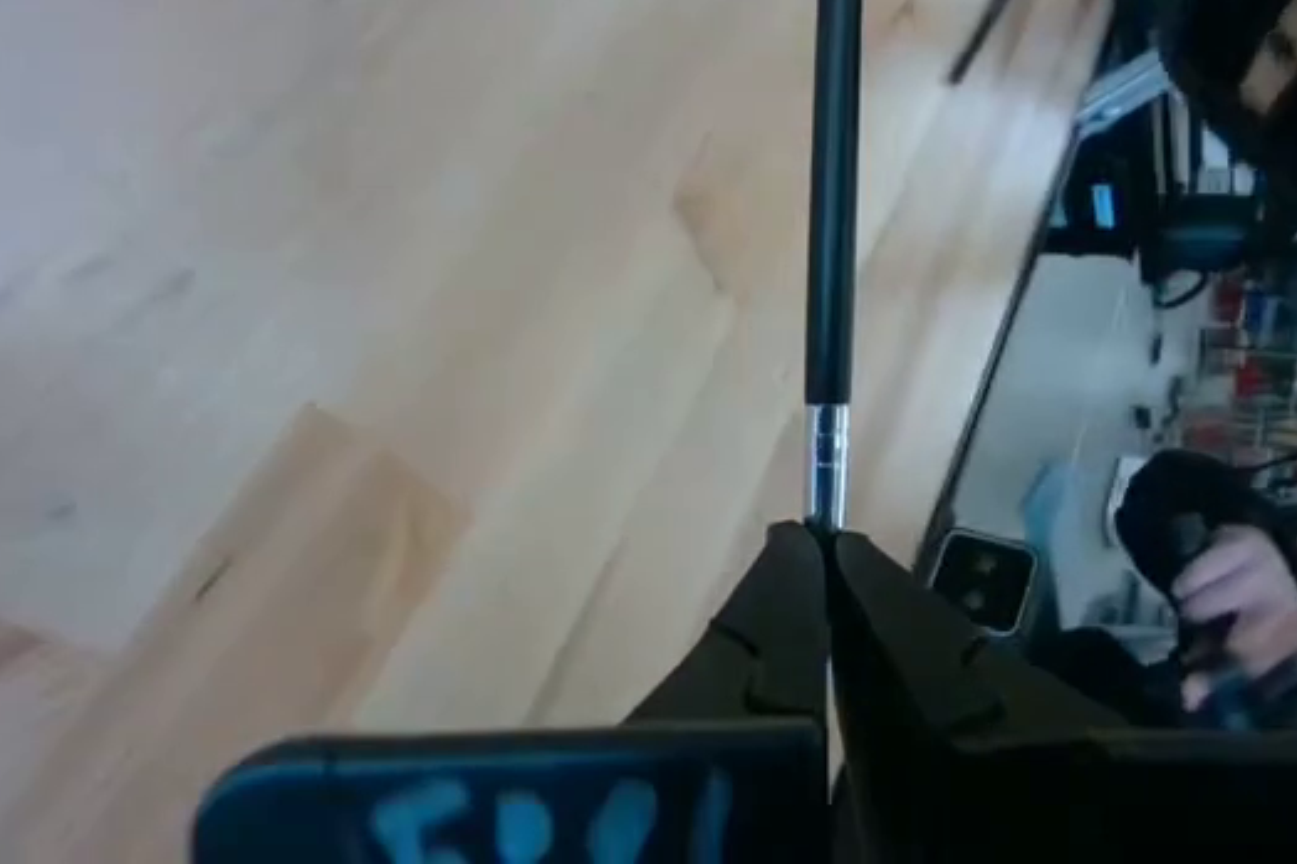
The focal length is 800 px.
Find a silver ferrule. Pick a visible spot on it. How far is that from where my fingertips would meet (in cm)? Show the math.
Where the fingertips would meet: at (834, 566), depth: about 11.0 cm
Silver ferrule: at (827, 417), depth: about 10.0 cm
Forward = object depth - fingertip depth = 10.0 - 11.0 = -1.0 cm
Right of the fingertips: about -0.2 cm
Down from the fingertips: about -2.0 cm
Distance = sqrt(forward^2 + right^2 + down^2) = sqrt((-1.0)^2 + (-0.2)^2 + (-2.0)^2) = 2.2 cm
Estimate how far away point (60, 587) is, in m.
0.12
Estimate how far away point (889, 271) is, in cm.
31.9
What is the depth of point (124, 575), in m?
0.12
